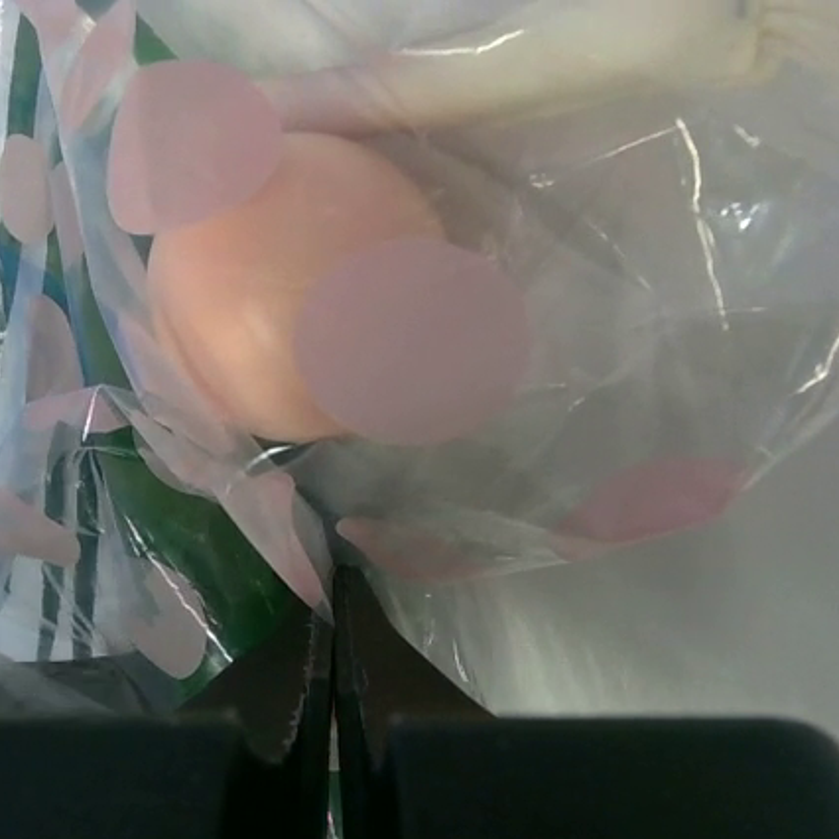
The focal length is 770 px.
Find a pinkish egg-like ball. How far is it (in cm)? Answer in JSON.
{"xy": [245, 294], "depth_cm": 11.0}
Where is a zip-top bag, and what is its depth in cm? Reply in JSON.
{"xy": [650, 294], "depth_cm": 10.2}
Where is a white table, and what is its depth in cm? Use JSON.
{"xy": [808, 650], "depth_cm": 10.8}
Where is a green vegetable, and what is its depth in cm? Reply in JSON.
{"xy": [148, 542], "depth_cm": 15.0}
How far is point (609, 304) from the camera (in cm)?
10.5
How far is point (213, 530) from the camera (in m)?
0.14
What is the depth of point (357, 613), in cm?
11.3
